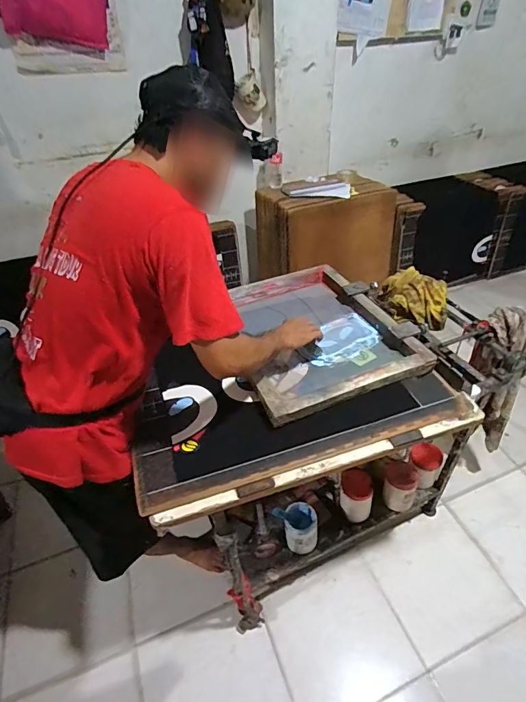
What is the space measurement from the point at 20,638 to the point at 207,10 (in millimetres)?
2548

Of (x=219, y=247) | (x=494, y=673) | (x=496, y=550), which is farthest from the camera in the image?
(x=219, y=247)

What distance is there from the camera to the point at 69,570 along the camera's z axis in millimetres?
1460

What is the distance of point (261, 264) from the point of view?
7.935 feet

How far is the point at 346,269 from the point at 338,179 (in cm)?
52.6

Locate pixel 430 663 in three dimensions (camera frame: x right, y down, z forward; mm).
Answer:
(509, 950, 1199)

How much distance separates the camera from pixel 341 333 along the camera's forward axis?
1.208 meters

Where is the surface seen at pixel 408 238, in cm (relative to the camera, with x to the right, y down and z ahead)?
(91.5, -70.4, 248.1)

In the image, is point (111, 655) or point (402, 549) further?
point (402, 549)

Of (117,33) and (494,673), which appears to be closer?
(494,673)

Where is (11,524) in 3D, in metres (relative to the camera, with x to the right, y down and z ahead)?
(-0.991, 0.684, 1.554)

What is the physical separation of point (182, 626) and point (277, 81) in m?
2.307

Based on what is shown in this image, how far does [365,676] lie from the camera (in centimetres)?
119.7

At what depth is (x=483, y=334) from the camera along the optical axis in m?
1.141

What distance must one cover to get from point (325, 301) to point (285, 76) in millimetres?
1261

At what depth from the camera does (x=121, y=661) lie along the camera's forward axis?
1.251m

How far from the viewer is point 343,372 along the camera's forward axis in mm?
1086

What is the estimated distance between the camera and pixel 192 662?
1.243 meters

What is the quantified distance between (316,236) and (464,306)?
44.32 inches

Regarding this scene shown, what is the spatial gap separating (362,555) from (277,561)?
0.364m

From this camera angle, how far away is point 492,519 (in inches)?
60.78

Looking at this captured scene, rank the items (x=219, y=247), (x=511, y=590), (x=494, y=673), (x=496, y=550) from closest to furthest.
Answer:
(x=494, y=673), (x=511, y=590), (x=496, y=550), (x=219, y=247)
